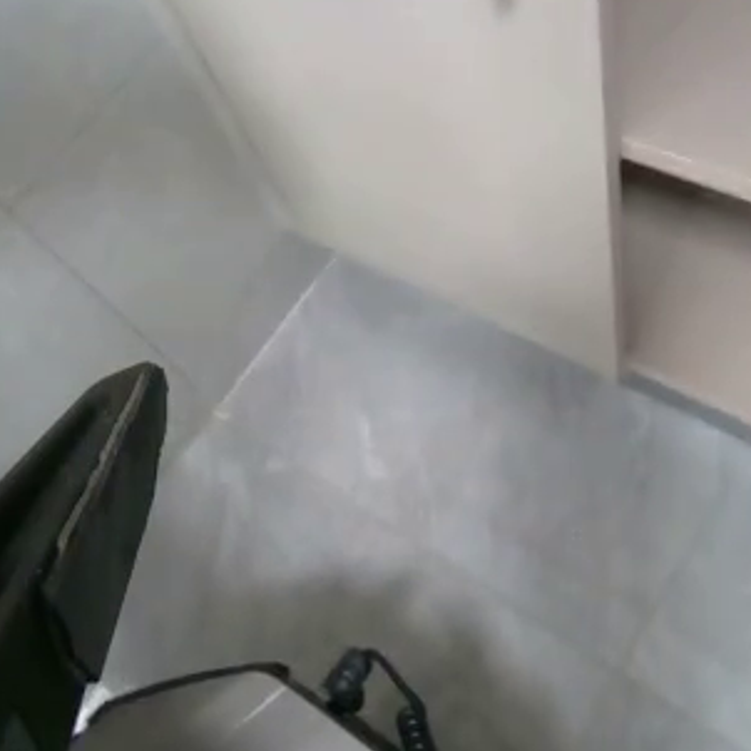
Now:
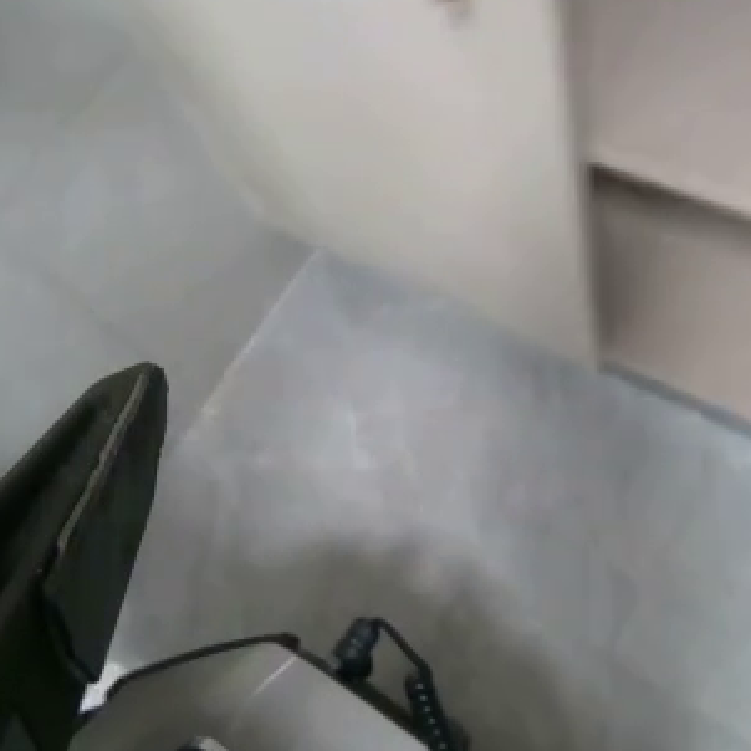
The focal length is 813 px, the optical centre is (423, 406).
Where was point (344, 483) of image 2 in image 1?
[355, 492]
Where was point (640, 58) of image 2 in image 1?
[670, 59]
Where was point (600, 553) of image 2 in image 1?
[615, 566]
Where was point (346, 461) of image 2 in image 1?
[358, 469]
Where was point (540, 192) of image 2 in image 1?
[569, 189]
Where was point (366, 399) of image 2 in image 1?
[380, 407]
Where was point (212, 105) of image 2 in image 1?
[238, 105]
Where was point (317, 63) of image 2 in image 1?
[347, 57]
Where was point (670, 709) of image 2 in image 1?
[685, 728]
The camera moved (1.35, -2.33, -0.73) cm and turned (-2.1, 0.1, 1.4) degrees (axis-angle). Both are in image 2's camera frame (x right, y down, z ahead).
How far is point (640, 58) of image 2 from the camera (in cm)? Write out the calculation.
In image 1: (670, 59)
Lens distortion: small
Without the rotation = (670, 59) rotated by (2.1, -0.1, -1.4) degrees = (664, 17)
Shift in y = 17 - 58 = -41 px
Pixels from centre = 17 - 406 = -389 px
Depth = (focal length * move down - pixels from centre * move ahead) / shift = (813 * (-2.33) - (-389) * (-0.73)) / (-41) = (-1894.29 - 283.97) / (-41) = -2178.26 / (-41) = 53.1 cm
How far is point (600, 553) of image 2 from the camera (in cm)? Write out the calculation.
In image 1: (615, 566)
Lens distortion: small
Without the rotation = (615, 566) rotated by (2.1, -0.1, -1.4) degrees = (616, 531)
Shift in y = 531 - 553 = -22 px
Pixels from centre = 531 - 406 = 125 px
Depth = (focal length * move down - pixels from centre * move ahead) / shift = (813 * (-2.33) - 125 * (-0.73)) / (-22) = (-1894.29 - (-91.25)) / (-22) = -1803.04 / (-22) = 82.0 cm
